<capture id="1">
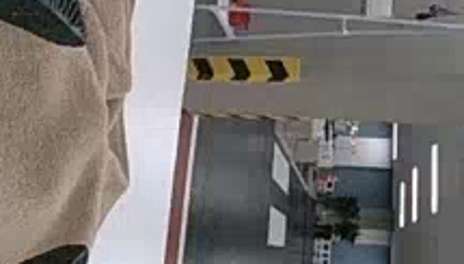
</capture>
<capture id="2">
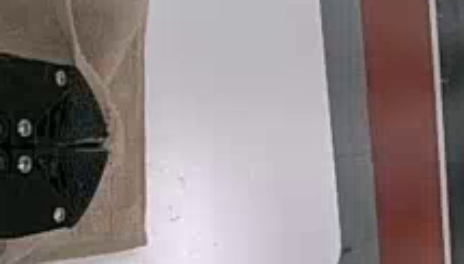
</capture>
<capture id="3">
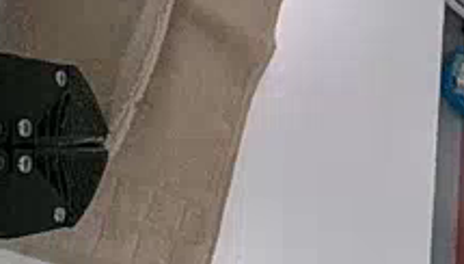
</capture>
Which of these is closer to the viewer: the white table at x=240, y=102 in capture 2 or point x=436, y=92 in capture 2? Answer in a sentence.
Looking at the white table at x=240, y=102 in capture 2 and point x=436, y=92 in capture 2, what sits nearer the lens is the white table at x=240, y=102 in capture 2.
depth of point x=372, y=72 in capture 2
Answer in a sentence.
Point x=372, y=72 in capture 2 has a depth from the camera of 7.5 feet.
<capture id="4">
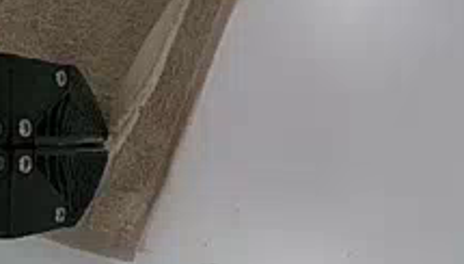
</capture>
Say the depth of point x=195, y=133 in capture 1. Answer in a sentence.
The distance between the lens and point x=195, y=133 in capture 1 is 10.8 feet.
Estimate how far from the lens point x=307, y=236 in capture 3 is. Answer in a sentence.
The camera sees point x=307, y=236 in capture 3 at a depth of 1.4 feet.
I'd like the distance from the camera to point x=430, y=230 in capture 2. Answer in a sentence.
Point x=430, y=230 in capture 2 lies at roughly 9.0 feet from the camera.
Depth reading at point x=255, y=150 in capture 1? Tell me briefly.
The scene depth at point x=255, y=150 in capture 1 is 18.1 feet.
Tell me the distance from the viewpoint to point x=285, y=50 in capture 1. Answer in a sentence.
From the look of it, point x=285, y=50 in capture 1 is 7.5 feet from the camera.
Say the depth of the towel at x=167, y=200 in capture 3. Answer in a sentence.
The towel at x=167, y=200 in capture 3 sits 1.1 feet from the camera.
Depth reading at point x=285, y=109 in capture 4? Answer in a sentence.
Point x=285, y=109 in capture 4 lies at roughly 1.1 feet from the camera.
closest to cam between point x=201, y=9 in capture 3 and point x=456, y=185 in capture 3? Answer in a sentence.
For point x=201, y=9 in capture 3 versus point x=456, y=185 in capture 3, closer to the camera is point x=201, y=9 in capture 3.
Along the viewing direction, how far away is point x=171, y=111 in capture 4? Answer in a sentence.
The camera is separated from point x=171, y=111 in capture 4 by 0.9 feet.
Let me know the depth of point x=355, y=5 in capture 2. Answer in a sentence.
The range from the camera to point x=355, y=5 in capture 2 is 7.2 feet.
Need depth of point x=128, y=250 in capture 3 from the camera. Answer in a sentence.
The distance from the camera to point x=128, y=250 in capture 3 is 1.0 feet.
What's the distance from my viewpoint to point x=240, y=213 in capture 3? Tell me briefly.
The scene depth at point x=240, y=213 in capture 3 is 1.3 feet.
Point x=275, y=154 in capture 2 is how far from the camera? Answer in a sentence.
In camera coordinates, point x=275, y=154 in capture 2 has a depth of 1.8 feet.
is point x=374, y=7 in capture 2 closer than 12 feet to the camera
Yep.
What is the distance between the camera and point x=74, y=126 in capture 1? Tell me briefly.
Point x=74, y=126 in capture 1 sits 1.0 feet from the camera.
